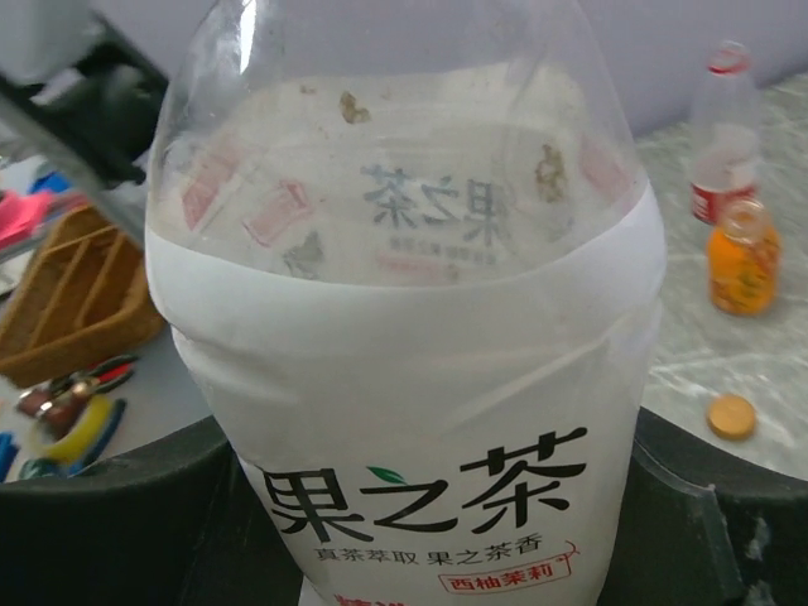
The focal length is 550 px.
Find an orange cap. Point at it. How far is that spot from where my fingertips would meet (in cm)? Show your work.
Where the fingertips would meet: pixel (449, 369), depth ≈ 14.9 cm
Orange cap: pixel (731, 414), depth ≈ 48.1 cm
Ahead = object depth − fingertip depth = 48.1 − 14.9 = 33.2 cm
Right of the fingertips ≈ 23.6 cm
Down from the fingertips ≈ 8.2 cm
Total distance = √(ahead² + right² + down²) = √(33.2² + 23.6² + 8.2²) = 41.6 cm
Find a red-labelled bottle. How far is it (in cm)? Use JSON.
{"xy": [725, 142], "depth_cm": 49.8}
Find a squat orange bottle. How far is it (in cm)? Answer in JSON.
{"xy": [742, 261], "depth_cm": 49.8}
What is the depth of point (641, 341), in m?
0.08
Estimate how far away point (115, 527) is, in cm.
5.5
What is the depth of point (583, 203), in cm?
6.9
